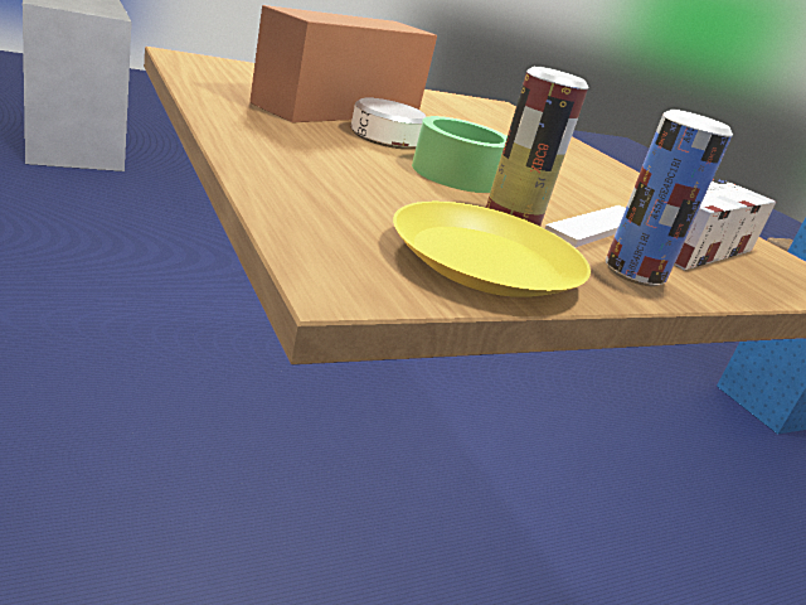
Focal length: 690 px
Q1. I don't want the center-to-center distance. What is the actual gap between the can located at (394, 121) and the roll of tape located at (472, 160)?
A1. 0.028 meters

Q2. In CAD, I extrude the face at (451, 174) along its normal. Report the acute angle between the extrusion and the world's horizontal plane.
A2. 0 degrees

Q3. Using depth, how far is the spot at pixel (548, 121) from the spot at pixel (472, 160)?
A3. 0.117 meters

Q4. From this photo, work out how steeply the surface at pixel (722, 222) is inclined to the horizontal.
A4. 90 degrees

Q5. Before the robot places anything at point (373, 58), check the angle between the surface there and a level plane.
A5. 90 degrees

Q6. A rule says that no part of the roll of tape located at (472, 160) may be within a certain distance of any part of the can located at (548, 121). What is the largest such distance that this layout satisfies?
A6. 0.044 meters

